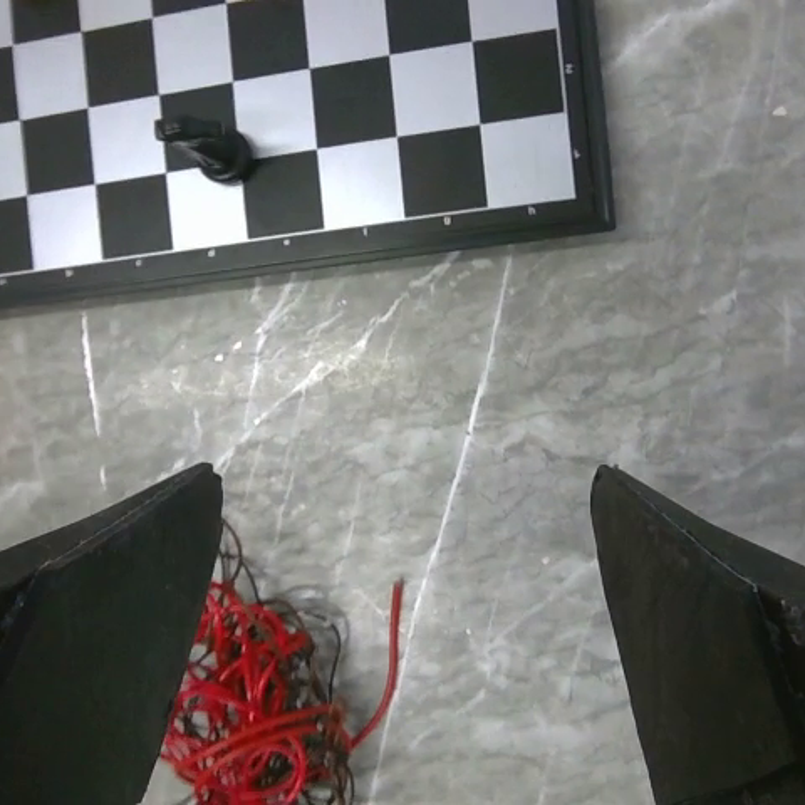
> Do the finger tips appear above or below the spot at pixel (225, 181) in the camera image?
below
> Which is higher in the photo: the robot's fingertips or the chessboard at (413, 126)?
the chessboard at (413, 126)
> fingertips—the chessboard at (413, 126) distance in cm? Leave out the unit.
18.6
